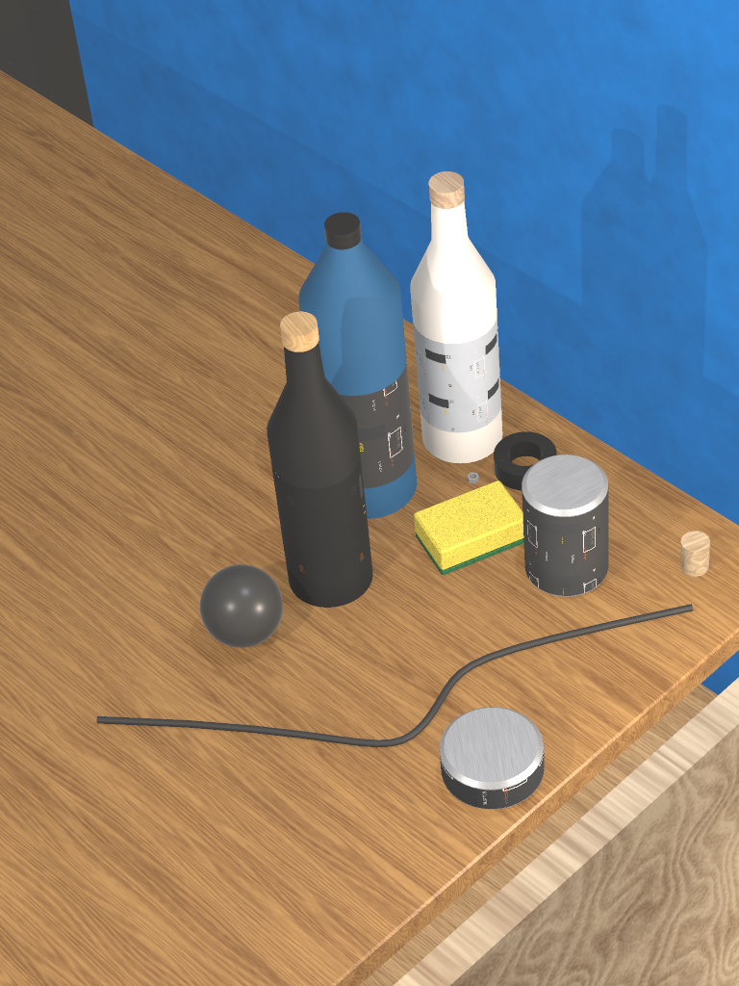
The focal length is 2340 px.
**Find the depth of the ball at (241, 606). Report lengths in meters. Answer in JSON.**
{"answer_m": 1.99}

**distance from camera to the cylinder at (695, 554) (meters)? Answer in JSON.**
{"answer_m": 2.04}

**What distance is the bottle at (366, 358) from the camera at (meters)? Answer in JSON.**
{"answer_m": 2.00}

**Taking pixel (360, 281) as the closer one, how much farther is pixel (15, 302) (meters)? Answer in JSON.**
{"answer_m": 0.43}

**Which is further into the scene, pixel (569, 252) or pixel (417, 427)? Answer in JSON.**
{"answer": "pixel (569, 252)"}

